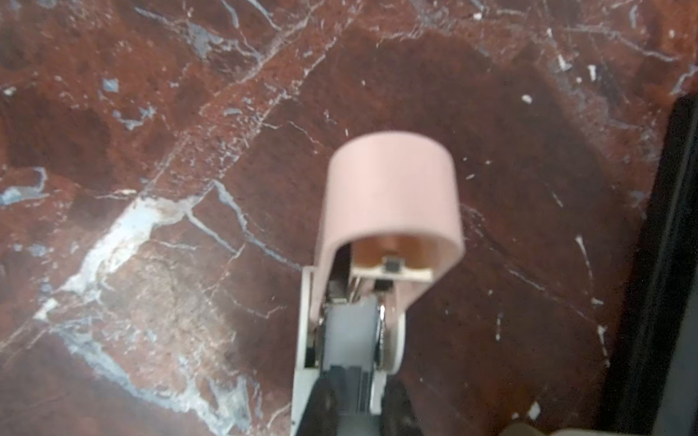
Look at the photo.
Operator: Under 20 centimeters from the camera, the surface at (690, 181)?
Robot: Yep
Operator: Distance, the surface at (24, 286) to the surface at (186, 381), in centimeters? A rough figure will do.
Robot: 5 centimeters
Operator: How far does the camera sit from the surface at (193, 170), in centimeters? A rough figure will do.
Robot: 12 centimeters
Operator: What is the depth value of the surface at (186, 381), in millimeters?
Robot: 126 millimeters
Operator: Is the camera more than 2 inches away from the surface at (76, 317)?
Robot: Yep
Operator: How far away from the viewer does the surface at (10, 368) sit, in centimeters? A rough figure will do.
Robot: 12 centimeters
